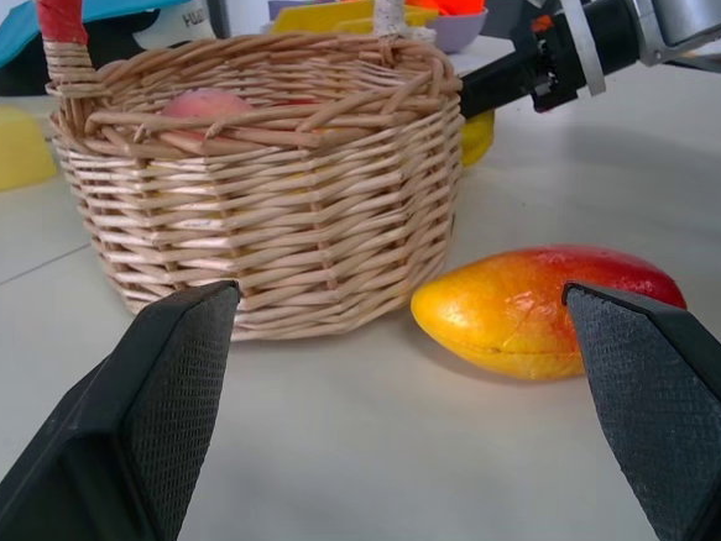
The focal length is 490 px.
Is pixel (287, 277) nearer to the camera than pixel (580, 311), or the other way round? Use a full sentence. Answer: Depth-wise, of pixel (580, 311) and pixel (287, 277), the nearer is pixel (580, 311).
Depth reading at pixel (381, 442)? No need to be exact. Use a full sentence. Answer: As far as I can tell, pixel (381, 442) is 18 centimeters from the camera.
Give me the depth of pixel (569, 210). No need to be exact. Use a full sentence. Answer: Measured from the camera, pixel (569, 210) is 33 centimeters away.
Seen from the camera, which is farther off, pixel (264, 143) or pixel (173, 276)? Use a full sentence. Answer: For pixel (264, 143) versus pixel (173, 276), the deeper object is pixel (173, 276).
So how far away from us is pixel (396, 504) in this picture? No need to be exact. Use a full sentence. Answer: The camera depth at pixel (396, 504) is 16 centimeters.
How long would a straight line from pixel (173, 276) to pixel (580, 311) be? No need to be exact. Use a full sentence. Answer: The estimated distance from pixel (580, 311) to pixel (173, 276) is 16 centimeters.
